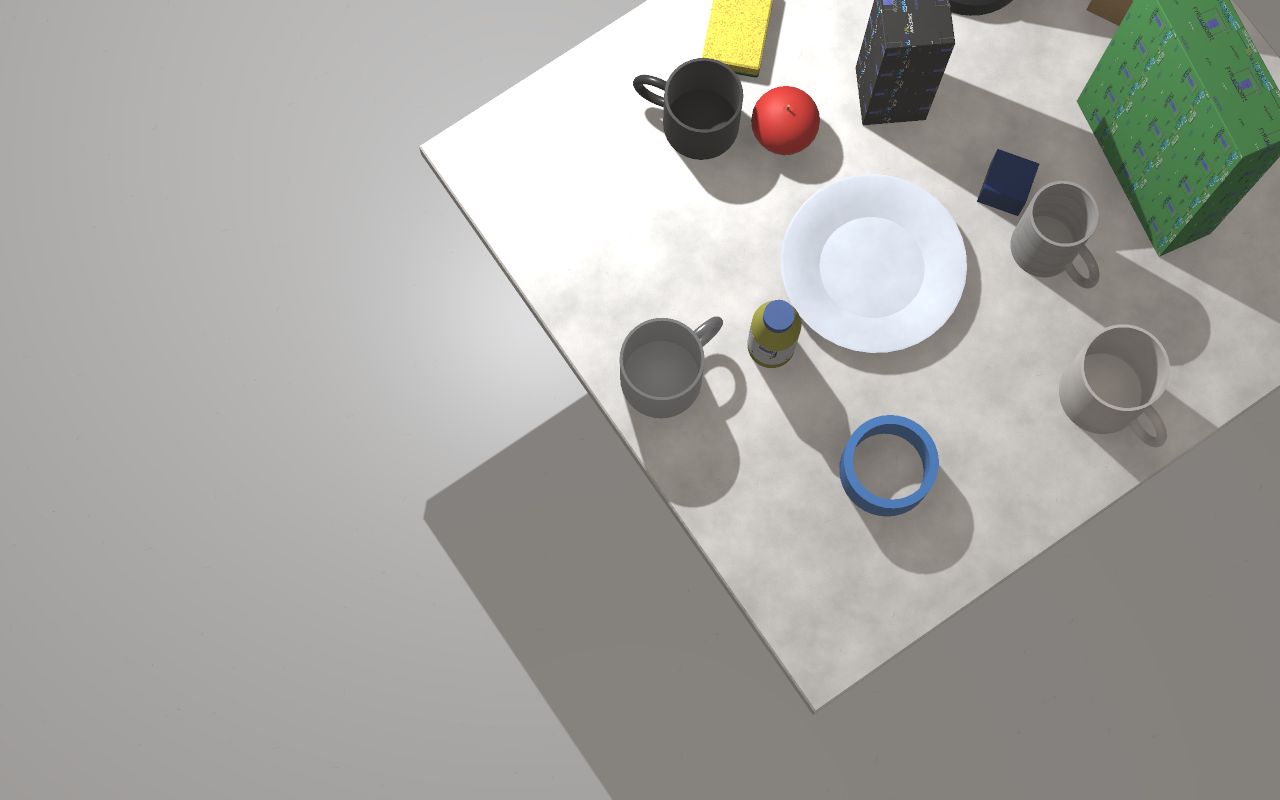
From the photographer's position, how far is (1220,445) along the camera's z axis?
2.748 meters

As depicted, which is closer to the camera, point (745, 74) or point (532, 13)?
point (745, 74)

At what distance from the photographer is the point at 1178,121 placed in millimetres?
1977

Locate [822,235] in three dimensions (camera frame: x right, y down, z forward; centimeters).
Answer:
(18.8, -16.9, 217.2)

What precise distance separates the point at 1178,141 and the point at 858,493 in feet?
1.489

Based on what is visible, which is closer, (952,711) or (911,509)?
(911,509)

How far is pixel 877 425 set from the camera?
208.5 cm

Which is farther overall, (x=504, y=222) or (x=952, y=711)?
(x=952, y=711)

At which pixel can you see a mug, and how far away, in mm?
(1118,380), 2141 mm

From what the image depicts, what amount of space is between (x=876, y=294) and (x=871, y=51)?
247 millimetres

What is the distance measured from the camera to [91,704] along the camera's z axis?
8.756 ft

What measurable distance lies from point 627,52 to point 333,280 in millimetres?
724

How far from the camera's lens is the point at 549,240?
2176 millimetres

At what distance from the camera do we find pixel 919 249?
2.171m

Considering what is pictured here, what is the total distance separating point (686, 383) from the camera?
84.22 inches

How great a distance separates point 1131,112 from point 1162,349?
0.782 ft

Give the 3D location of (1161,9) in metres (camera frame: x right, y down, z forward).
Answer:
(0.472, -0.353, 1.907)

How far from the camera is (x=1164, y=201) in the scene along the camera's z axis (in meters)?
2.094
